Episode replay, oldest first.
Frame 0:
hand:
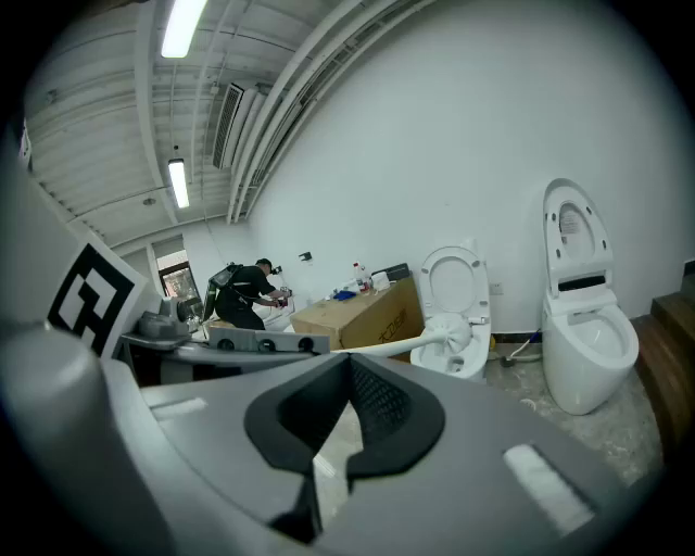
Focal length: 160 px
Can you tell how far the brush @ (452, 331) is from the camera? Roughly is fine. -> 0.23 metres
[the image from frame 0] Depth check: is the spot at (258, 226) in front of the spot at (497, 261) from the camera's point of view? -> Nope
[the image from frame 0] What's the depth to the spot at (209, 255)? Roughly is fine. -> 2.86 metres
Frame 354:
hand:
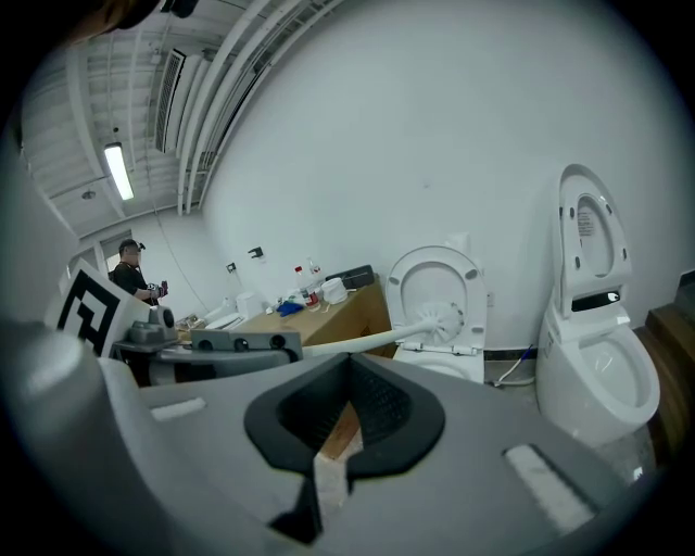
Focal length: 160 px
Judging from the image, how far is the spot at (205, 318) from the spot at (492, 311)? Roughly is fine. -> 3.70 metres
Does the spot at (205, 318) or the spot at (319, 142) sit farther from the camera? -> The spot at (205, 318)
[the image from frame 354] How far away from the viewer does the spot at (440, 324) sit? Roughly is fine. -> 0.23 metres
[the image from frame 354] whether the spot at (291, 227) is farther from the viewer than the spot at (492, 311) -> Yep
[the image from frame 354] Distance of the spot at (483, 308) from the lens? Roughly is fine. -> 0.44 metres
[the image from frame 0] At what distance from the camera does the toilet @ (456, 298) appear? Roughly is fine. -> 0.77 metres
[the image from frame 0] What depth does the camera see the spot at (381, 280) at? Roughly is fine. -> 1.04 metres
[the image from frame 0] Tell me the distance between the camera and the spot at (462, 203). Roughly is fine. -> 0.85 metres
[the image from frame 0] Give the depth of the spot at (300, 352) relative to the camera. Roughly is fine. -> 0.11 metres
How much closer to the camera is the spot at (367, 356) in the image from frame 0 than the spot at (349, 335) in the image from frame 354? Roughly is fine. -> 0.61 metres
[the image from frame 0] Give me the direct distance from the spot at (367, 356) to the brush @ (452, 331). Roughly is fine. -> 0.20 metres
